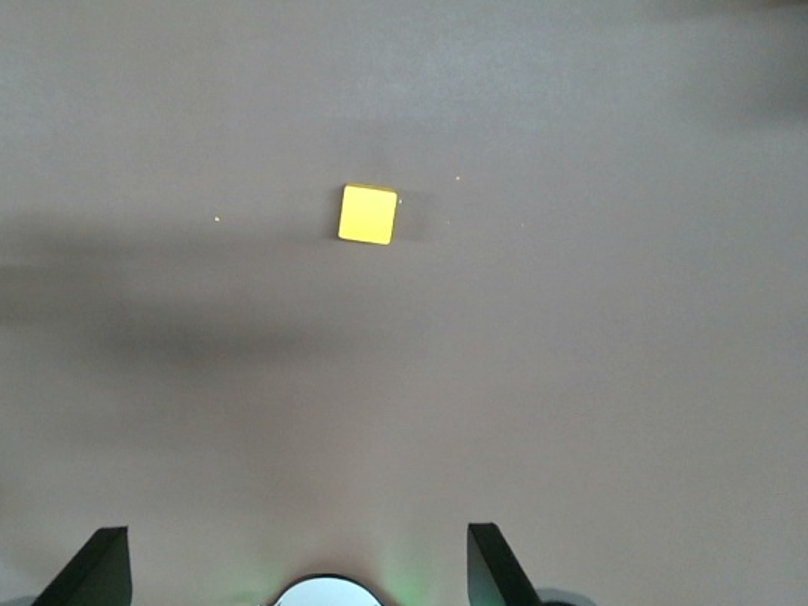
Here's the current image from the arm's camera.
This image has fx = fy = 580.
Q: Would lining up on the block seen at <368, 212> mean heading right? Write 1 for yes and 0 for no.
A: 1
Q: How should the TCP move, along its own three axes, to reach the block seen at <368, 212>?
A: right 44 mm, up 123 mm and forward 394 mm
